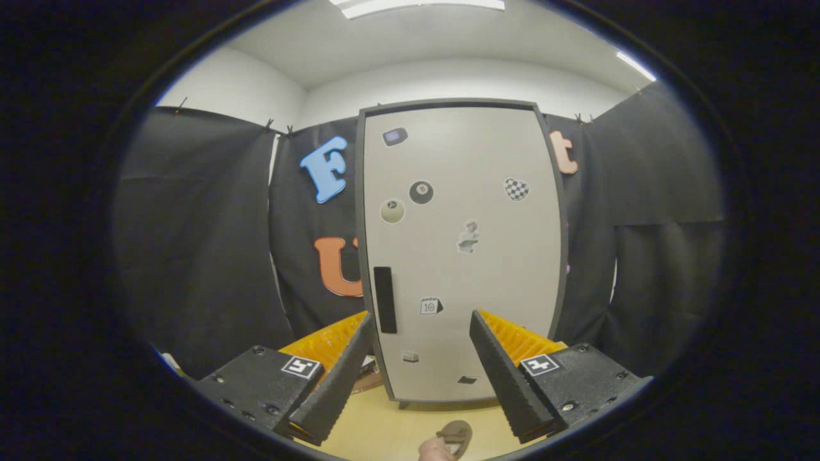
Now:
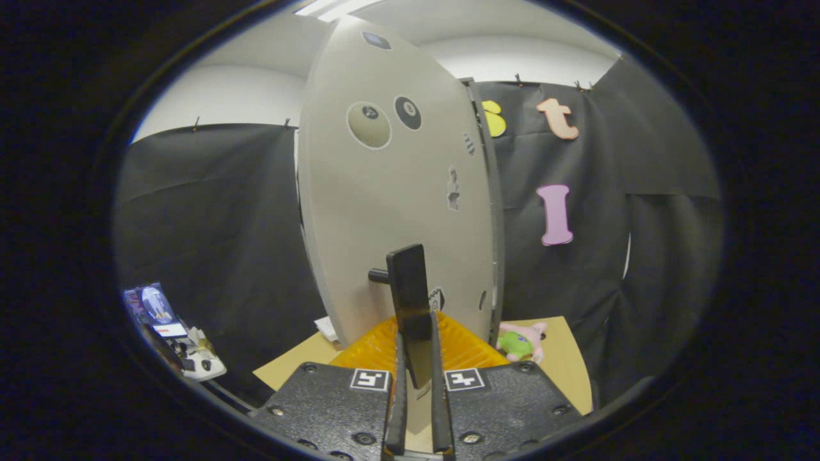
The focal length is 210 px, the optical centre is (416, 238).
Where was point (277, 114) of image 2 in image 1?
[260, 112]
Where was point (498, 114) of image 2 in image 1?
hidden
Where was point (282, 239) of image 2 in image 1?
[251, 259]
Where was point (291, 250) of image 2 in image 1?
[260, 272]
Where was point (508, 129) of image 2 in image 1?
hidden
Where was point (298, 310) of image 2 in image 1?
[268, 339]
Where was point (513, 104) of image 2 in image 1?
hidden
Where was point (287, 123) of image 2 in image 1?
[269, 124]
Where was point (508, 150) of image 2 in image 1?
hidden
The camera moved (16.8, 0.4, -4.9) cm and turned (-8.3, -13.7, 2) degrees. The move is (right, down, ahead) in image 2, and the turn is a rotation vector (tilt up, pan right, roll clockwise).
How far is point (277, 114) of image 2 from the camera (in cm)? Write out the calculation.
Same point in image 1: (260, 112)
Lens distortion: too large to triangulate
Estimated depth: about 98.6 cm
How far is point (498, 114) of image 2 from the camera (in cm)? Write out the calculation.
Same point in image 1: hidden, so can't triangulate
Estimated depth: about 78.1 cm
